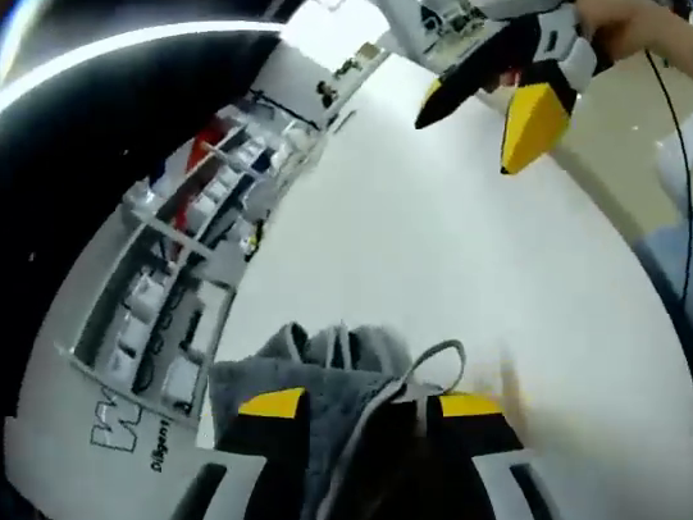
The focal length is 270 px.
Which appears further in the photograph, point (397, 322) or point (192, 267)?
point (192, 267)

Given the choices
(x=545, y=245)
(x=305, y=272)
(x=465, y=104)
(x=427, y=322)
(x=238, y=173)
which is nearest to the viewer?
(x=545, y=245)

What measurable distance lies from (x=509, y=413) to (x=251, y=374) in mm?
173

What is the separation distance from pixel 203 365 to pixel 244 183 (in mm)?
3081

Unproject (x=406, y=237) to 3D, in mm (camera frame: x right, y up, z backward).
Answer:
(51, 19, -227)

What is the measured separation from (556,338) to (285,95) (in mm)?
6637

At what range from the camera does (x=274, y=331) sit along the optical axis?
1.369ft

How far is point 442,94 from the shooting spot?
7.14 inches

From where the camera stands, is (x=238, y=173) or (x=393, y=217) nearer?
(x=393, y=217)

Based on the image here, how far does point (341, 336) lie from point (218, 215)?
3.959 metres

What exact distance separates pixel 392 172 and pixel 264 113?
2.340m

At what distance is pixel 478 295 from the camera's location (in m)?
0.137

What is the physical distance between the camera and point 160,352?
2175 millimetres

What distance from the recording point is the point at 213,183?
3129 mm

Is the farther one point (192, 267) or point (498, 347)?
point (192, 267)

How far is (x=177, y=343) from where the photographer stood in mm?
2353

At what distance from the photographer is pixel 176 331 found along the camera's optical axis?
7.943 ft

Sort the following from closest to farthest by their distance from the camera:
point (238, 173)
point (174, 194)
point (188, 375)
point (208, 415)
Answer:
point (208, 415), point (188, 375), point (174, 194), point (238, 173)

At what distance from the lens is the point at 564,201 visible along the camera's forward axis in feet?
0.358

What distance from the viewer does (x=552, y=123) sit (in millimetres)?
84

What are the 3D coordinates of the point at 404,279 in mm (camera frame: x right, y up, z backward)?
(43, -15, -202)

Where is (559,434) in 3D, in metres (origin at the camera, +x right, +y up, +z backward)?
(0.080, -0.067, -0.063)

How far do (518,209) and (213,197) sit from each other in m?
3.489
